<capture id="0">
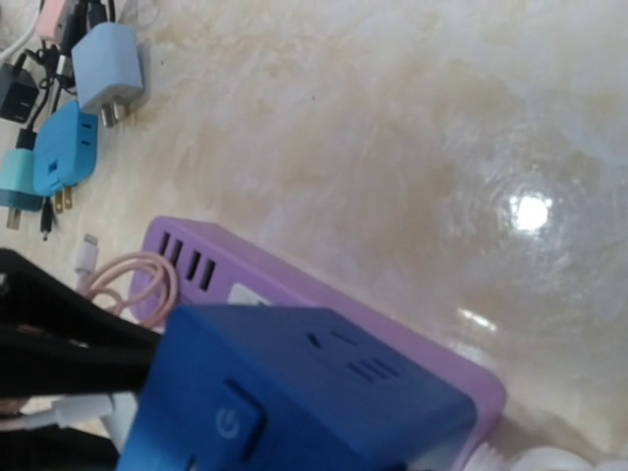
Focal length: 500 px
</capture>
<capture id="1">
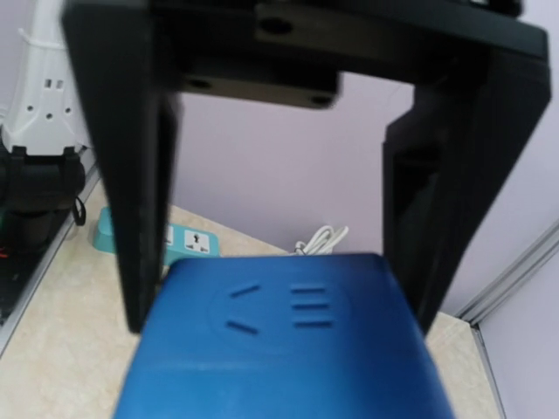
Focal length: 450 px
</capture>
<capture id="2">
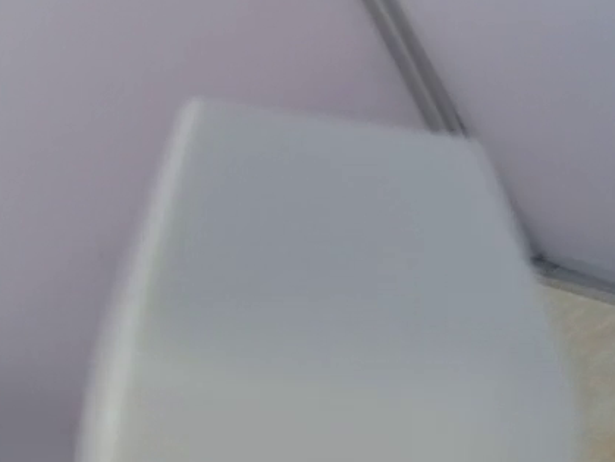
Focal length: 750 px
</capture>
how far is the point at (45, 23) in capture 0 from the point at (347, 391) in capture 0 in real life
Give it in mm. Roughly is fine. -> 378
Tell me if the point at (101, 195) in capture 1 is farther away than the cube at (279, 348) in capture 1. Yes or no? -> yes
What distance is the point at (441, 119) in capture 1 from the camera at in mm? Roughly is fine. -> 109
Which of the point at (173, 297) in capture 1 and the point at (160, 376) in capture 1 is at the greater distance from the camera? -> point at (173, 297) in capture 1
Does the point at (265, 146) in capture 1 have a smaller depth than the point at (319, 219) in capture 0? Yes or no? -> no
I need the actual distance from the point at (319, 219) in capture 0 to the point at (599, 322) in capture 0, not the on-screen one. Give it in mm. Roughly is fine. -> 109
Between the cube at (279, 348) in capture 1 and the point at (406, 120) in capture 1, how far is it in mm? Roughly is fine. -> 86
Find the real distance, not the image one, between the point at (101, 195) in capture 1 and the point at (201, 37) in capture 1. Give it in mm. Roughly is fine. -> 543
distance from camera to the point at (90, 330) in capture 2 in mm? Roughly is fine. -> 733
